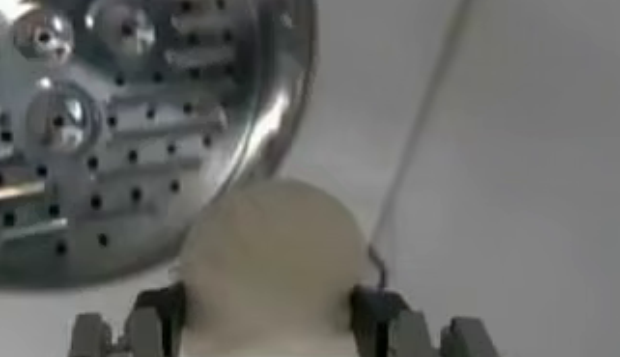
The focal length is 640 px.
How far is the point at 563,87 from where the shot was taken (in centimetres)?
52.0

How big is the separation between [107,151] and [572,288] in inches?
11.46

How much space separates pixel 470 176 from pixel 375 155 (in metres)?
0.108

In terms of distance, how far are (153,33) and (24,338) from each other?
0.820 feet

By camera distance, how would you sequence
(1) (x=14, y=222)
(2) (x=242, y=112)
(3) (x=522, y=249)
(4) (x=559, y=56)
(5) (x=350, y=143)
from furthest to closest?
(5) (x=350, y=143) > (4) (x=559, y=56) > (3) (x=522, y=249) > (2) (x=242, y=112) > (1) (x=14, y=222)

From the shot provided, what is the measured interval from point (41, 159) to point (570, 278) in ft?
1.066

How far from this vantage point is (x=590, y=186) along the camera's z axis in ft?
1.438

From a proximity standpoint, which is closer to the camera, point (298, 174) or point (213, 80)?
point (213, 80)

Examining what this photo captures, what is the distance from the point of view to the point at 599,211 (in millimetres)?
421

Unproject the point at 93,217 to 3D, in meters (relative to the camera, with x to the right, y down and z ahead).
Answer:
(-0.127, 0.023, 0.364)

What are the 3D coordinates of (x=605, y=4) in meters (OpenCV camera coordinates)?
(0.233, -0.139, 0.532)

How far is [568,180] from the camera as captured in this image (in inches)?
18.06

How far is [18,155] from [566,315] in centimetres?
33.4

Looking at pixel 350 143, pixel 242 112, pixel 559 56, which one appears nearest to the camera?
pixel 242 112

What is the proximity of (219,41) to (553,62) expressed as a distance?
0.952 ft

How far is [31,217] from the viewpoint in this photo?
34.9cm

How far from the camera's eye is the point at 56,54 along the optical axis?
36.7cm

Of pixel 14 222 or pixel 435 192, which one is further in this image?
pixel 435 192

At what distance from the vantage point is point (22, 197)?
0.348m

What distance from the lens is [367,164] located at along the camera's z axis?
62.9cm

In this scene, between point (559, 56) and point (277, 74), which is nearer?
point (277, 74)

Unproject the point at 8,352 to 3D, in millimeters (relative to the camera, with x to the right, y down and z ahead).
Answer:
(-223, 129, 456)

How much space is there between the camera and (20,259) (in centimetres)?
34.3
